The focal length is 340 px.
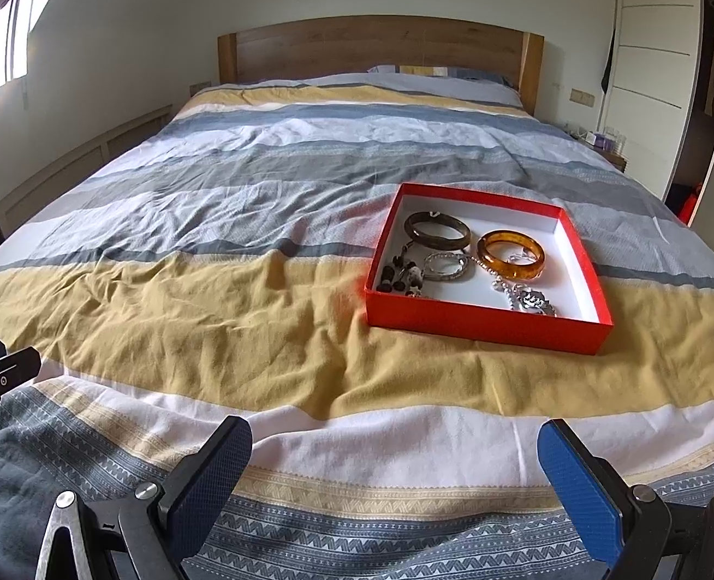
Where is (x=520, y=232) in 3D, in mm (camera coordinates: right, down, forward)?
(199, -75, 376)

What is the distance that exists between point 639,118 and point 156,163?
2128 mm

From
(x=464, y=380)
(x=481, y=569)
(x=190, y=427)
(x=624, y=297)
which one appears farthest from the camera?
(x=624, y=297)

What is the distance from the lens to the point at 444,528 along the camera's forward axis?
0.449 ft

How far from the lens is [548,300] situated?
10.47 inches

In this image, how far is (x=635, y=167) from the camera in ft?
4.12

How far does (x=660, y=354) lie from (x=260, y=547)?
355 mm

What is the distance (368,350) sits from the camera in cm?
24.7

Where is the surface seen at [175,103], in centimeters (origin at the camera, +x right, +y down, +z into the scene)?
(-129.5, -131.9, 183.6)

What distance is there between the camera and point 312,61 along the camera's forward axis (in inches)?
62.88

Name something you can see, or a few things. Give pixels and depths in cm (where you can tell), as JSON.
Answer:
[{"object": "silver ring-shaped bracelet", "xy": [446, 265]}, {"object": "dark bangle", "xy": [439, 228]}, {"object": "bed", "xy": [213, 299], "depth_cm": 29.3}, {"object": "red box", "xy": [483, 324], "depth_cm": 24.0}, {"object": "amber bangle", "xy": [510, 255]}]

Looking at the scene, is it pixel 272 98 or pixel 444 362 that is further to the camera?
pixel 272 98

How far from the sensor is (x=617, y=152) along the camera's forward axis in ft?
4.54

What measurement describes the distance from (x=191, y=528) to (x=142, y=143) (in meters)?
1.43

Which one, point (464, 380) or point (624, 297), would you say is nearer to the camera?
point (464, 380)

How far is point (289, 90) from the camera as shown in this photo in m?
1.38

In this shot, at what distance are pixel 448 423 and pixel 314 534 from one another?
0.10 m

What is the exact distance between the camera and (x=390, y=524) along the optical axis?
14.1 centimetres
